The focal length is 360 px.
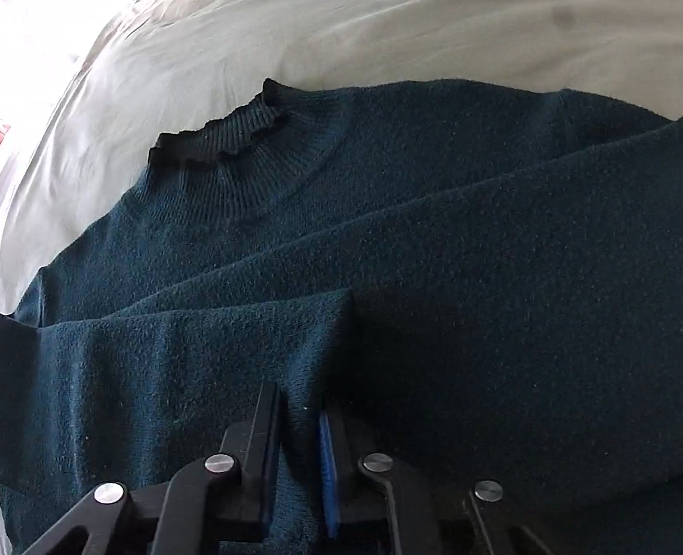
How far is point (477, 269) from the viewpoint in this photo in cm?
11.3

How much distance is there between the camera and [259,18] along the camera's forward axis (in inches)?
9.33

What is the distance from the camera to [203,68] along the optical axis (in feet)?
0.738

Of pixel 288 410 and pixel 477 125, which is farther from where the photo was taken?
pixel 477 125

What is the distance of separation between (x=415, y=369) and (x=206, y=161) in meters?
0.146

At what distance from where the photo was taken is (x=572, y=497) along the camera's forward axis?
7.7 cm

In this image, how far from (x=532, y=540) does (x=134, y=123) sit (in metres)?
0.319

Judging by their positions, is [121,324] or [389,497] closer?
[389,497]

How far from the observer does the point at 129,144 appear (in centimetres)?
21.9

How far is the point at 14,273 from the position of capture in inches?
8.96

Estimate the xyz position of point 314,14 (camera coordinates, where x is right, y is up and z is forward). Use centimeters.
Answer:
(-1.3, 18.4, 20.5)

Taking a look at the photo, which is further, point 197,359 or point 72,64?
point 72,64

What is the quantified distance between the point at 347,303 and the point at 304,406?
0.034m

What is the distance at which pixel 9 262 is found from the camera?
0.799 feet

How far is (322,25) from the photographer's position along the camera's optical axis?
7.58 inches

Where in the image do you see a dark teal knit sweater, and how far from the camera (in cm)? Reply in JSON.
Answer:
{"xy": [483, 286], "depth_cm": 11.1}

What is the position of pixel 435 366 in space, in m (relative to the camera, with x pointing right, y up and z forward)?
(0.029, -0.027, 0.108)

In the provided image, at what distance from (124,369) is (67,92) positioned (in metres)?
0.626
